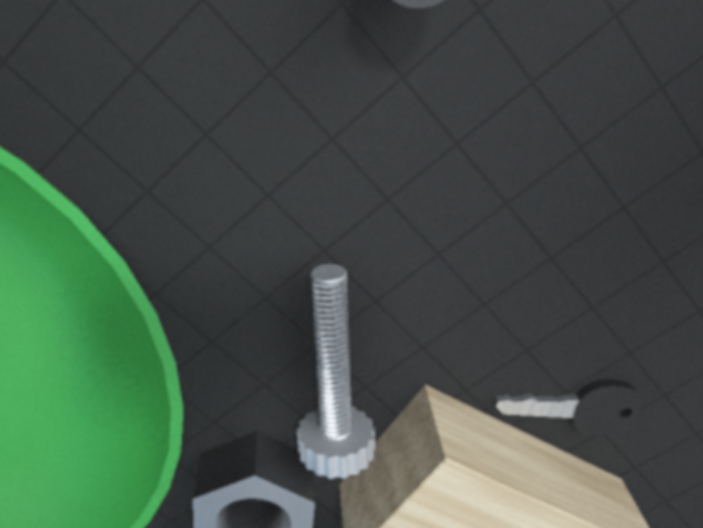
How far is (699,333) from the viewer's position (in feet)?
0.70

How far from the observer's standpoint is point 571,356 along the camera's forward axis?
21.5 cm

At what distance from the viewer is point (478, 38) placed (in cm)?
16.5

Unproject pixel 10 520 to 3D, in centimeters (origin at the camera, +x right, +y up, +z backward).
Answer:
(-11.0, -8.3, -20.4)

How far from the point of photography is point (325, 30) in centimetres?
16.1

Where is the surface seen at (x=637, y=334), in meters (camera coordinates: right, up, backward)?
(0.087, -0.022, -0.212)

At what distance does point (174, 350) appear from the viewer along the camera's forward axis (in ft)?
0.66

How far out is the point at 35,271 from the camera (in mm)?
180

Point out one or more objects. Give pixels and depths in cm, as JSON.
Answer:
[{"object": "block", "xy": [494, 519], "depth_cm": 20.0}, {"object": "bolt", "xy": [336, 429], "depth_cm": 20.1}, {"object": "nut", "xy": [251, 520], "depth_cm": 22.8}, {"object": "key", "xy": [583, 409], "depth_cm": 22.0}]

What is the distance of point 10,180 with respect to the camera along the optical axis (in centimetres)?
15.2

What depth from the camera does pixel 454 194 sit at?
0.18 m

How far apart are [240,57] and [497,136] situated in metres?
0.07
